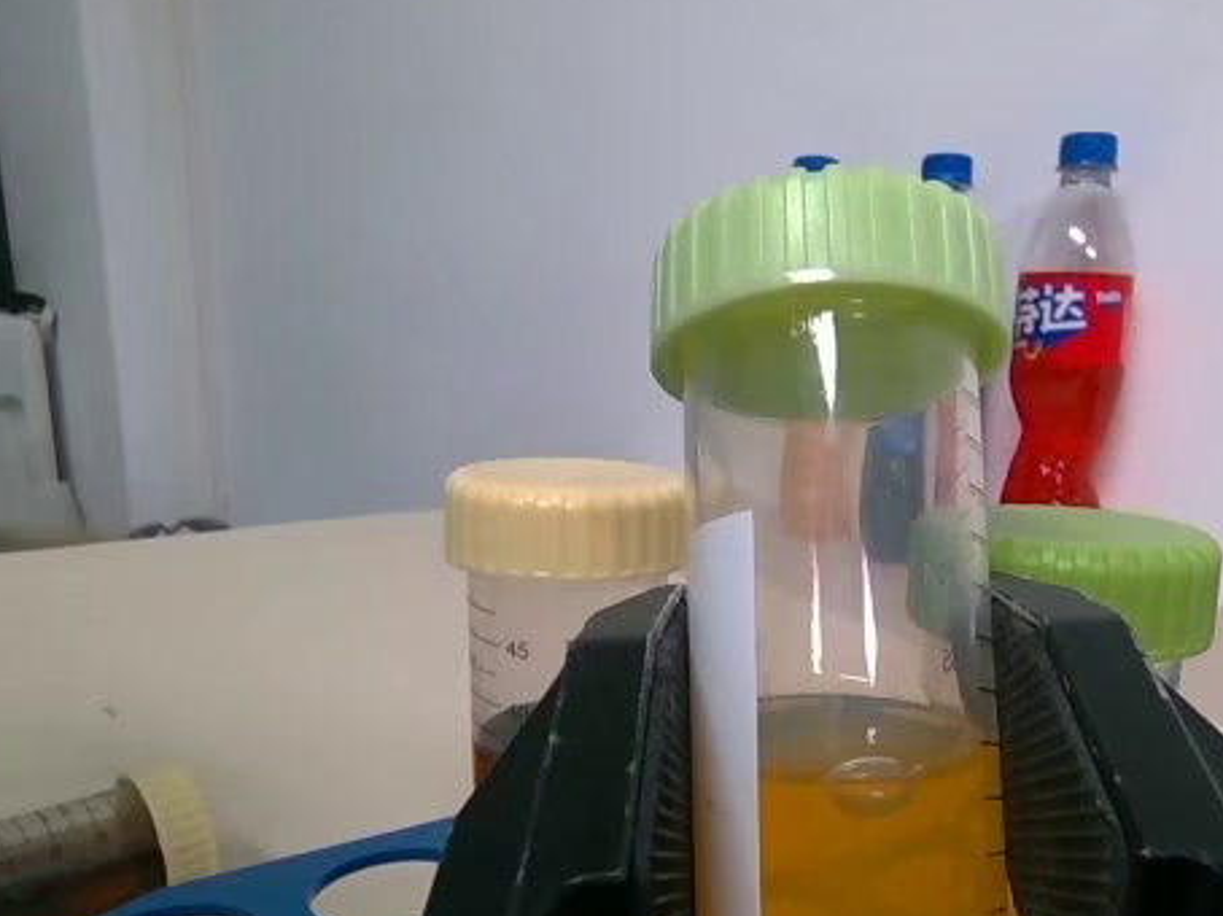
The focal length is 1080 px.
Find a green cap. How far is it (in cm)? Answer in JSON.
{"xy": [836, 235], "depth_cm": 8.3}
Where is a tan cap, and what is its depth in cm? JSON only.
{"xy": [572, 518], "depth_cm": 15.0}
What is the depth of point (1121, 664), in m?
0.078
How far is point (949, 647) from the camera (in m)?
0.087
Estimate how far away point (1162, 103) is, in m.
0.579
